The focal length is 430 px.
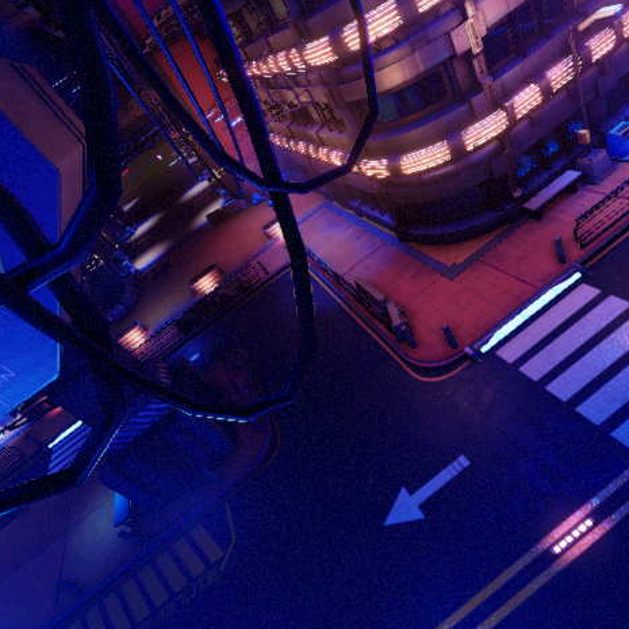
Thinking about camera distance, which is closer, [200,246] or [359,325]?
[359,325]

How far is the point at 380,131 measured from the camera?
1720 centimetres

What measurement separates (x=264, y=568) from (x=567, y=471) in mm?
8909

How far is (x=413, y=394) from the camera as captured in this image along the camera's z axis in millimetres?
14505

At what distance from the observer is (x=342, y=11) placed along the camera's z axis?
45.8ft

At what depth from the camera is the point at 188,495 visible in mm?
15638

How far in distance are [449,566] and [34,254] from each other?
1154 cm

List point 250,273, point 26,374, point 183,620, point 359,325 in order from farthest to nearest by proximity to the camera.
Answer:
point 250,273 > point 359,325 > point 183,620 > point 26,374

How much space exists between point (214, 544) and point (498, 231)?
52.5ft

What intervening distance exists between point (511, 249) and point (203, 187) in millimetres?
42828

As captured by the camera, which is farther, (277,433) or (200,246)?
(200,246)

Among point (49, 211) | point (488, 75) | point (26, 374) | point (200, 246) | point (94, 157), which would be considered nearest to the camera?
point (94, 157)

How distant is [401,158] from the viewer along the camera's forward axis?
16.4m

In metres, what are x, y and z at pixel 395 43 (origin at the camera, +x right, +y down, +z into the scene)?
(2.73, -8.98, 14.32)

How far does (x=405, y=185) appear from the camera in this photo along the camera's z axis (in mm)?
18242

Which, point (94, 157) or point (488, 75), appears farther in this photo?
point (488, 75)

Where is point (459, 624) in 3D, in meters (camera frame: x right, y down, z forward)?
(3.22, 6.86, 9.39)

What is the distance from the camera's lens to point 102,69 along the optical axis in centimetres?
137

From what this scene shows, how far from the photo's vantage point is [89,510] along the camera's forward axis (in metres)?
19.1

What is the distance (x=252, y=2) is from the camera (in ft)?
62.0

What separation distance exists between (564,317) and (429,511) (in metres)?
7.44

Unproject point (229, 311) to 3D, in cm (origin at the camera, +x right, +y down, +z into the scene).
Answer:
(-500, -14, 2599)

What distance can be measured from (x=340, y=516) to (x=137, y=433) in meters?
7.91
